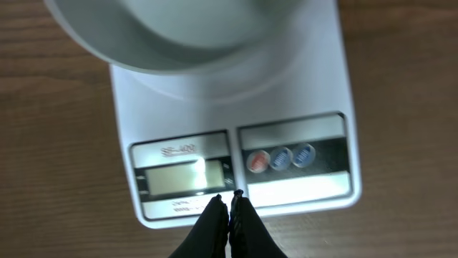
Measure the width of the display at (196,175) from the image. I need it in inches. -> 0.7 in
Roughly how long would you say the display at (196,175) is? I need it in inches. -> 2.0 in
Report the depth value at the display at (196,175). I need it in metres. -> 0.155 m
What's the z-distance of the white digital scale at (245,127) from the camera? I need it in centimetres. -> 14.9 cm
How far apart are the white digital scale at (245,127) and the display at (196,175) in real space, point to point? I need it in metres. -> 0.046 m
